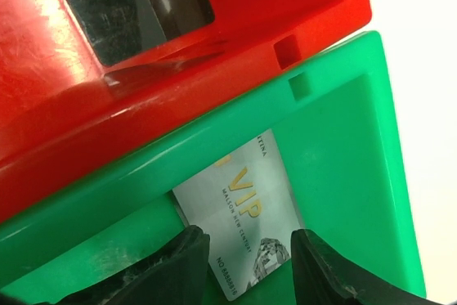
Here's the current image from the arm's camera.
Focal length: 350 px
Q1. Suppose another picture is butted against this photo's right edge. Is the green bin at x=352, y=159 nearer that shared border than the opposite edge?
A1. yes

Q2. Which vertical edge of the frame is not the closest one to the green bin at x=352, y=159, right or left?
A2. left

